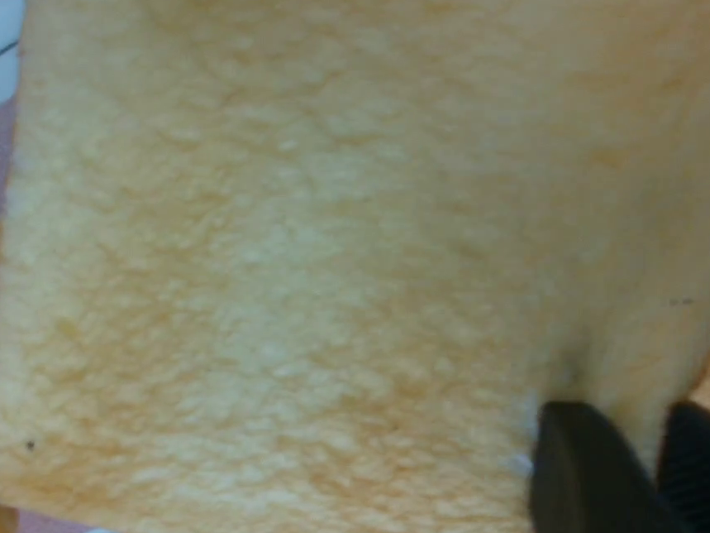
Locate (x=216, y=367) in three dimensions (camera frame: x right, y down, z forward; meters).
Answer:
(-0.022, 0.016, 0.116)

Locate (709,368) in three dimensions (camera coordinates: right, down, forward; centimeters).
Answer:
(5.4, 1.6, 11.7)

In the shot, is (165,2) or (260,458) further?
(260,458)

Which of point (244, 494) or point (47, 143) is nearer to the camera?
point (47, 143)

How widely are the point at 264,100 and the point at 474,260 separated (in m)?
0.038

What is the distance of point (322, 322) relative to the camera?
114 mm

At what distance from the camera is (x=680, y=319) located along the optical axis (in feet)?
0.361

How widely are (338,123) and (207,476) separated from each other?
0.061m

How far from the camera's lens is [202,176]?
0.348 feet

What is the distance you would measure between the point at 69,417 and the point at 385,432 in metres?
0.049

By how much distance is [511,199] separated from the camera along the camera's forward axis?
10.8 centimetres

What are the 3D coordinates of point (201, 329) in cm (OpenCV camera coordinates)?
(-2.4, 1.0, 11.4)

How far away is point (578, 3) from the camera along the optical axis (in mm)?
100

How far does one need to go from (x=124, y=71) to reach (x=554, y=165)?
61mm

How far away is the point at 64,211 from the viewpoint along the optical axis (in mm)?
105

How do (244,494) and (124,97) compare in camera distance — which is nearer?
(124,97)

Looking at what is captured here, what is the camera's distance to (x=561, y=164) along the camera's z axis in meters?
0.107

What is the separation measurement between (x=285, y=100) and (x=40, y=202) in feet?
0.123

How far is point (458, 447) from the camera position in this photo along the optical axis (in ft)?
0.390

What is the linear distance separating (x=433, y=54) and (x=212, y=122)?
0.105 feet

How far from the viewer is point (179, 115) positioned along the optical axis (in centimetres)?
10.3
